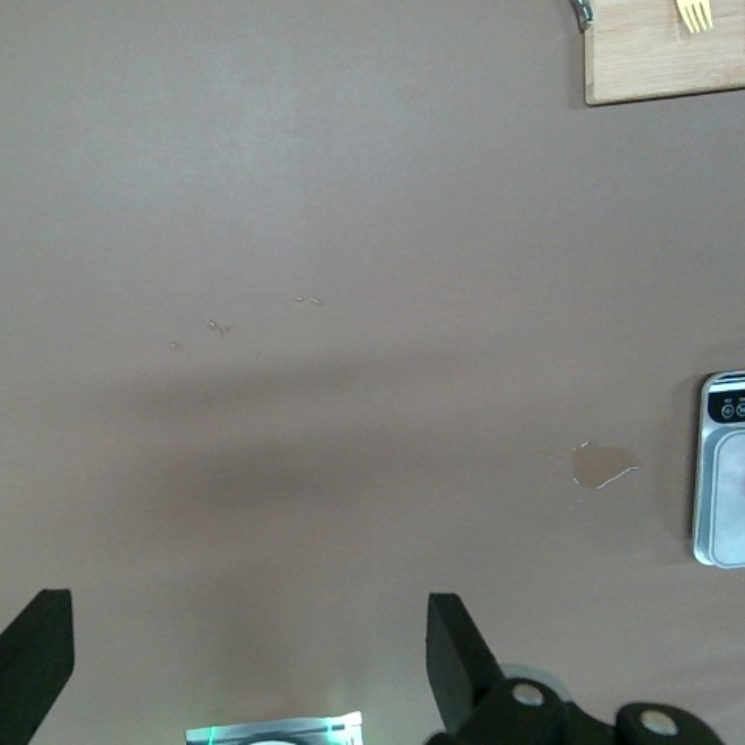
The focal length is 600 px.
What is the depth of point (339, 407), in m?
0.575
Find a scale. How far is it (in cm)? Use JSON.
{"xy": [739, 458], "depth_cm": 56.6}
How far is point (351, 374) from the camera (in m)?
0.568
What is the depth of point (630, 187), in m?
0.536
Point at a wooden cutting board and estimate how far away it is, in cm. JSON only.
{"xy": [643, 55], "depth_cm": 50.1}
